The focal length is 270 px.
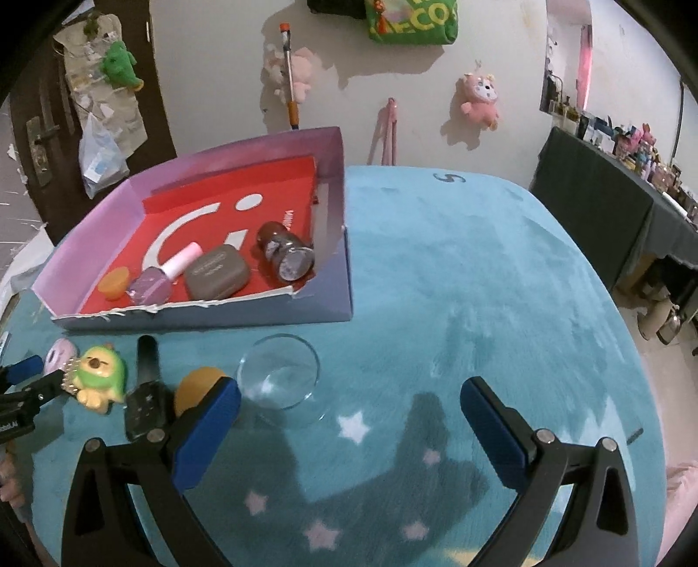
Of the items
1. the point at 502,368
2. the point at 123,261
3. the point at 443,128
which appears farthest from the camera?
the point at 443,128

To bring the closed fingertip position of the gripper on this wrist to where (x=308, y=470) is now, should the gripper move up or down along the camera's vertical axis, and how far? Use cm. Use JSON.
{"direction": "down", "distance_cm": 4.3}

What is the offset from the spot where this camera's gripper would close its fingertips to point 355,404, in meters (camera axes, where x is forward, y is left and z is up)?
(0.000, -0.002, -0.016)

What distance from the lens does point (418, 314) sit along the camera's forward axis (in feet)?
0.54

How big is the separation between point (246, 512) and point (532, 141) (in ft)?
4.80

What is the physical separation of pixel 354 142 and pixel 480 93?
0.58m

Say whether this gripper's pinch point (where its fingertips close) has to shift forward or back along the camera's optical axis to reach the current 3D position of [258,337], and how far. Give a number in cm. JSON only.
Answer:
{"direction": "forward", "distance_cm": 3.0}

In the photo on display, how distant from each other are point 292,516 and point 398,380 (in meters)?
0.09

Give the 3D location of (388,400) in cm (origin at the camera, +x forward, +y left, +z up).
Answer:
(13.0, -2.0, -5.0)

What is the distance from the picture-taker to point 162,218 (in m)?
0.28

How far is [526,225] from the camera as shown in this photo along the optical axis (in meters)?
0.23

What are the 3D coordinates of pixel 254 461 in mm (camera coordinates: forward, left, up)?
(110, 47, -79)

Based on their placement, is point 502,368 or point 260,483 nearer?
point 260,483

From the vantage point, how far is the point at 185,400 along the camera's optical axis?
115 mm

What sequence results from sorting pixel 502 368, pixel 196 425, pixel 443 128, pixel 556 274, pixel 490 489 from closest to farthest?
pixel 196 425 → pixel 490 489 → pixel 502 368 → pixel 556 274 → pixel 443 128

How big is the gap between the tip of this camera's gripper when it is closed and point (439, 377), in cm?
4.9

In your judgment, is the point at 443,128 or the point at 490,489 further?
the point at 443,128

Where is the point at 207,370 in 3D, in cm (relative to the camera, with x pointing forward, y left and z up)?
(12.7, 7.7, -3.7)

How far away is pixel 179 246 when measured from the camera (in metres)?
0.23

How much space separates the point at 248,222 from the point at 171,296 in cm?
10.7

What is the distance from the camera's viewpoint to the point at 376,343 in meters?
0.15

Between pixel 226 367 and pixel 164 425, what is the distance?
53 millimetres

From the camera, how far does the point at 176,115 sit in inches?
33.22

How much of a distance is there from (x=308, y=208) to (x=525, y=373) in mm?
230

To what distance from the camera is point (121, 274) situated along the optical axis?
0.18 metres

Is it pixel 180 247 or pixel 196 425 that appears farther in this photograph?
pixel 180 247

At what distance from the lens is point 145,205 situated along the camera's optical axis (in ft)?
0.92
